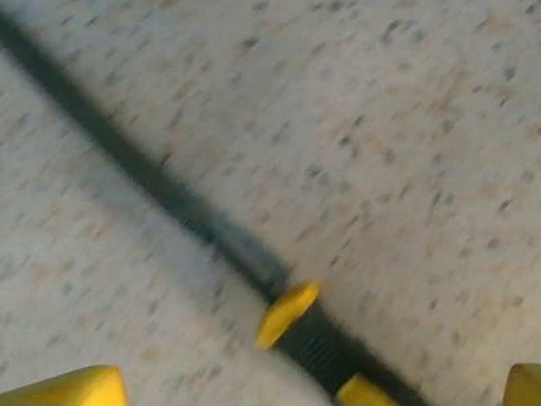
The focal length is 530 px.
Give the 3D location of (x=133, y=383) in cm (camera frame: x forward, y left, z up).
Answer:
(13.8, 3.5, -4.6)

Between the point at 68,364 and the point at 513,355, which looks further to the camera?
the point at 68,364

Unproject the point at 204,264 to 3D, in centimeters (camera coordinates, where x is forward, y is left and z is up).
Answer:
(12.9, 1.6, -1.5)

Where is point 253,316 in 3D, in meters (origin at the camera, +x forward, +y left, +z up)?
(0.128, 0.004, -0.027)

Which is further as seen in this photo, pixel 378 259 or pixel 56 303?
pixel 56 303

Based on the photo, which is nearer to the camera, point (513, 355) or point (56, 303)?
point (513, 355)

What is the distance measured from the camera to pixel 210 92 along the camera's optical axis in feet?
0.406

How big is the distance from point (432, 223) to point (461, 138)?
0.020 m

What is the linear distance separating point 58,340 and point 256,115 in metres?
0.078

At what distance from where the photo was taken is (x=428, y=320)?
118 mm

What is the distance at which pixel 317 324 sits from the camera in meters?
0.119

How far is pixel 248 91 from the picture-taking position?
0.399ft

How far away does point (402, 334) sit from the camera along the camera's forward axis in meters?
0.120

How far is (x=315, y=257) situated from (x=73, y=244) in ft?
0.202

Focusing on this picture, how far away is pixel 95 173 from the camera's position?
0.436 feet

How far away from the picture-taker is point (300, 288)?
12.0cm

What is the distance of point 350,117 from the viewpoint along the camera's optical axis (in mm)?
117

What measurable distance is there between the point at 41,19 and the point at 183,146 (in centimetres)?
4.7

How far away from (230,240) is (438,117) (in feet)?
0.182

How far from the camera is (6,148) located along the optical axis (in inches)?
5.42

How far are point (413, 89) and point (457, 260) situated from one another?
39mm
